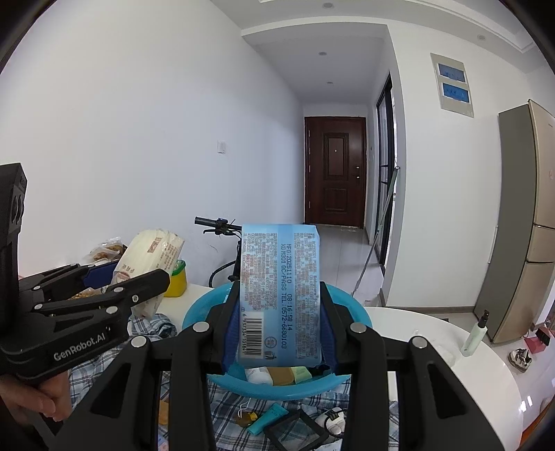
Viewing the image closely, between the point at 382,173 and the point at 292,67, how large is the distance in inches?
73.14

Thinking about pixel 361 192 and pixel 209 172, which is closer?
pixel 209 172

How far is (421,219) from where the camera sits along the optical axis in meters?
1.28

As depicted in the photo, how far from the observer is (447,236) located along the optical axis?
4.022 ft

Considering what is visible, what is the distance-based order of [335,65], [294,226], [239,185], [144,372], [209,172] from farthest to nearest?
[335,65], [239,185], [209,172], [294,226], [144,372]

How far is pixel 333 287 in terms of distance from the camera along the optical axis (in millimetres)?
470

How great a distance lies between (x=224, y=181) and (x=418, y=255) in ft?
5.08

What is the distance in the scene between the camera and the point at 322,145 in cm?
383.1

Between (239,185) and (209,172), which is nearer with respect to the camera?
(209,172)

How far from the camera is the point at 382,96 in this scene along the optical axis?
2.04 meters

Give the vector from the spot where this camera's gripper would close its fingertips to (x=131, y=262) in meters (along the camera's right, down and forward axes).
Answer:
(-0.123, -0.011, 0.020)

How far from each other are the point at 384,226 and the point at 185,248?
2250 millimetres

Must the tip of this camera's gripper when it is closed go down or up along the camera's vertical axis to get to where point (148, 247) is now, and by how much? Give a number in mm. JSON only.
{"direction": "up", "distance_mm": 23}

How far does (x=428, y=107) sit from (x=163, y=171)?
1740 millimetres

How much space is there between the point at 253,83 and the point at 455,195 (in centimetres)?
197.1

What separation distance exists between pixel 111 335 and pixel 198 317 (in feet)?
1.06

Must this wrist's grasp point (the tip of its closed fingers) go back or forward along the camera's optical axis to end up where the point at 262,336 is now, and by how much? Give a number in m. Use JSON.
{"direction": "back", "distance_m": 0.035}

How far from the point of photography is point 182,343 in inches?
2.61

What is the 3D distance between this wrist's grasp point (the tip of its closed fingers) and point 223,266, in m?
1.03

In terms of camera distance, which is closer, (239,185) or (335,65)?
(239,185)

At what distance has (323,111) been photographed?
3.58 metres

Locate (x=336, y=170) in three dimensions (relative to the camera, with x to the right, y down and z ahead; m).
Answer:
(1.157, -1.180, 3.882)

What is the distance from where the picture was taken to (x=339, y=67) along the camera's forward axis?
1998mm

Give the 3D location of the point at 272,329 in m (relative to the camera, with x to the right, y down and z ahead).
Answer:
(-0.002, 0.046, 0.095)

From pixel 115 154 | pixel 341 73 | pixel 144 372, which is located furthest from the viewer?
pixel 341 73

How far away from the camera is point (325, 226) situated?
4.25 m

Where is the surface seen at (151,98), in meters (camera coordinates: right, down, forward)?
(-0.585, -0.627, 0.726)
